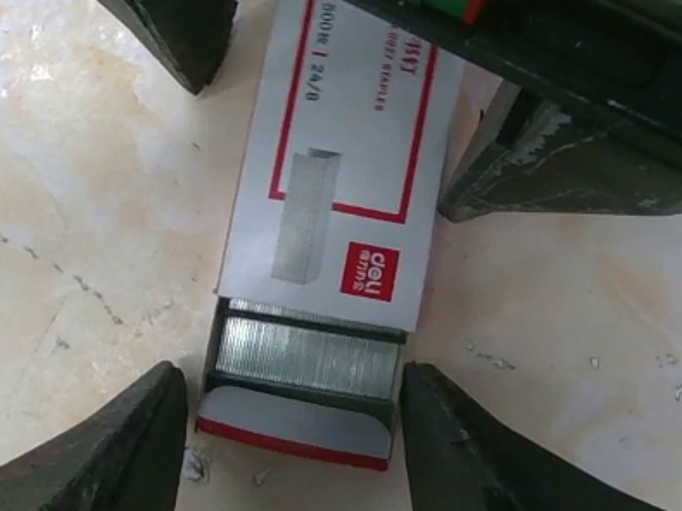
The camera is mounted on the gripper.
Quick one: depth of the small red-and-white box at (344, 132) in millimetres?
About 145 millimeters from the camera.
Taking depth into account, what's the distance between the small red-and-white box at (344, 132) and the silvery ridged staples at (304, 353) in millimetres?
Straight line: 44 millimeters.
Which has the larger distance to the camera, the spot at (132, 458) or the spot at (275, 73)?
The spot at (275, 73), by depth.
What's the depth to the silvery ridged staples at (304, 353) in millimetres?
It's about 148 millimeters away.
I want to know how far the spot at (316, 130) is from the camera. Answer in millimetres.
Close to 145 millimeters.
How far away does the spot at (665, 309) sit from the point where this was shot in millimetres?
It's about 156 millimeters away.
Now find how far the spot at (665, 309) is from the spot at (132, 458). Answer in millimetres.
My estimate is 112 millimeters.
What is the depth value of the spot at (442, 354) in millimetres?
It's roughly 154 millimeters from the lens.
